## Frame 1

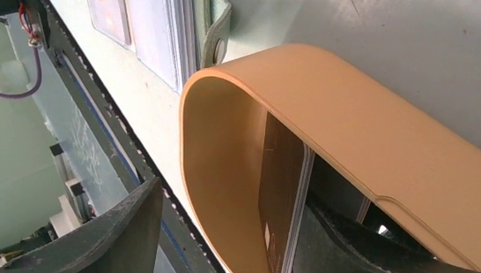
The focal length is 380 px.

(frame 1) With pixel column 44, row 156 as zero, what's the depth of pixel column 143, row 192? -156.1 cm
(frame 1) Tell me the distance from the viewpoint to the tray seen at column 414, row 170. 8.9 cm
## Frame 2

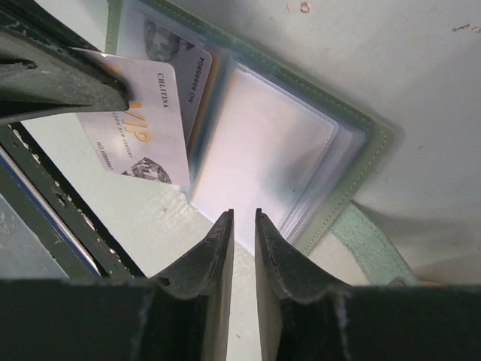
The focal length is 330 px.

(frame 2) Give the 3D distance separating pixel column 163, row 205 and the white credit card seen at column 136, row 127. 8.9 cm
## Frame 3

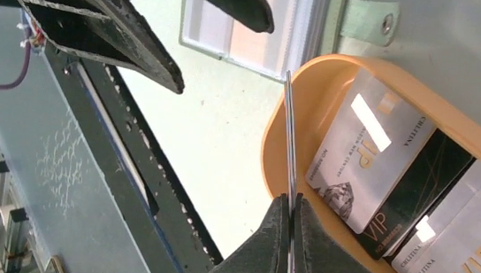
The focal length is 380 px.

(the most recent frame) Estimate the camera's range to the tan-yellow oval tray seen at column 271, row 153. 23.3 cm
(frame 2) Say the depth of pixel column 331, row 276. 7.9 cm
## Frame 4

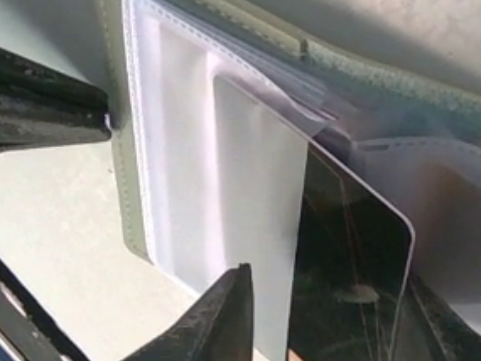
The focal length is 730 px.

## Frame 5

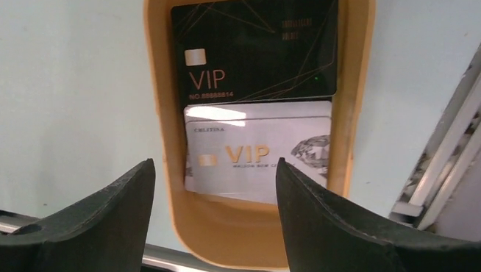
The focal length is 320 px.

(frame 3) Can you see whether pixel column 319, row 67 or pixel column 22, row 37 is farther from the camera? pixel column 22, row 37
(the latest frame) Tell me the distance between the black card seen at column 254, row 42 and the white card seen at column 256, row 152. 6.7 cm
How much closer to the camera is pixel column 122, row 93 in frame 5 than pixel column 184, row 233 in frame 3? 19.0 cm
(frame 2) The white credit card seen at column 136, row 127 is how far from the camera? 15.7 cm
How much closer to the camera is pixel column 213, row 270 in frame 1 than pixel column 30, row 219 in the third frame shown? 48.3 cm
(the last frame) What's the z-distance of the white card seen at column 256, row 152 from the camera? 19.9 cm
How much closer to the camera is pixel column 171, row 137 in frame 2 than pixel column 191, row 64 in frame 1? 4.2 cm
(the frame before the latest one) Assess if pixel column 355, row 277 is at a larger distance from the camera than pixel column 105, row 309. no
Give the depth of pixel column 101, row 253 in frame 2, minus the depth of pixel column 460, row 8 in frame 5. 14.1 cm
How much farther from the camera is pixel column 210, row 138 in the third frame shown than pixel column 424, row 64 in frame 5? 15.4 cm
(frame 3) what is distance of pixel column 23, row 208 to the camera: 83.7 cm
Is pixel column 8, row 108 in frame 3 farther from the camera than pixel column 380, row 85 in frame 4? yes
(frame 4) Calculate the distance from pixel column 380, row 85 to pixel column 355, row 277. 3.9 cm
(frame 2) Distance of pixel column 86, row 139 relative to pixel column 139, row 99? 13.2 cm
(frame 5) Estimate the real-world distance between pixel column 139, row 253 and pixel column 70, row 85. 13.7 cm
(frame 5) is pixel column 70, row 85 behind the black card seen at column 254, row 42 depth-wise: yes
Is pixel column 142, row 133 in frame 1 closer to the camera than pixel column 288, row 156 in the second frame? no
